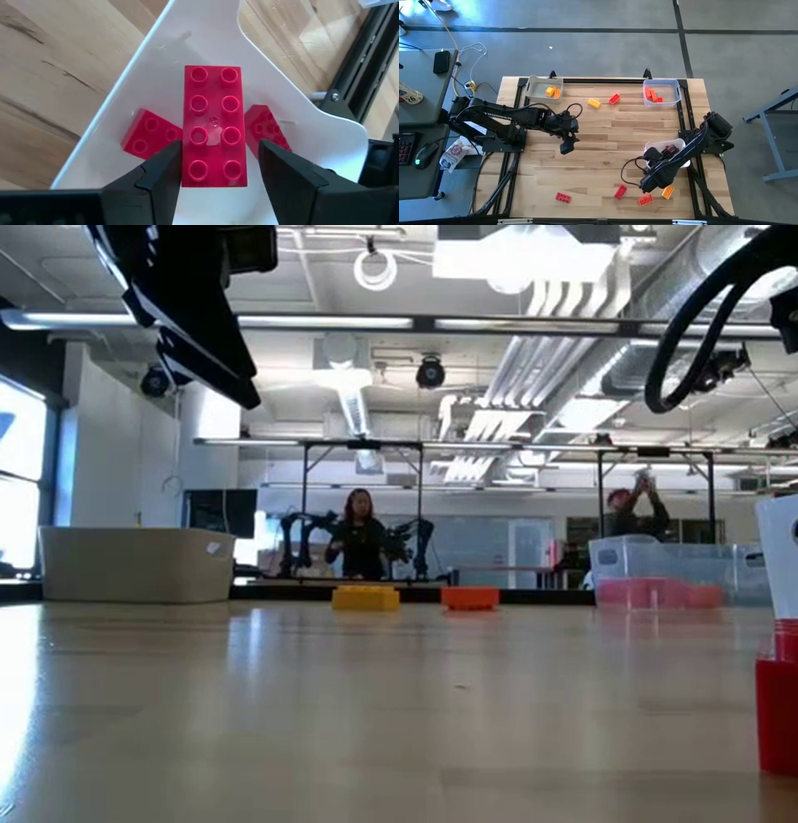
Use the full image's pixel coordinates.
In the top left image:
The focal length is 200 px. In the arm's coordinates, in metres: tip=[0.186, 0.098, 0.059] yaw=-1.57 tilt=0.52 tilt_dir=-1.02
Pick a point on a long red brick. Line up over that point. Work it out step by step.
Long red brick: pixel (212, 127)
Going straight down, the gripper lands at: (223, 147)
Gap right in the image ≈ -0.008 m
Gap up in the image ≈ 0.012 m
Image right, in the arm's axes = (cos(yaw), sin(yaw)) = (cos(-1.57), sin(-1.57)) = (0.001, -1.000)
Image up, in the arm's axes = (-sin(yaw), cos(yaw)) = (1.000, 0.001)
Move = gap right * image right + gap up * image up = -0.008 * (0.001, -1.000) + 0.012 * (1.000, 0.001) = (0.012, 0.008) m
Target = tip + move = (0.186, 0.098) + (0.012, 0.008) = (0.198, 0.106) m
Length of the move = sqrt(0.012^2 + 0.008^2) = 0.014 m
Lined up before moving (within 0.02 m)? 0.014 < 0.02, so yes
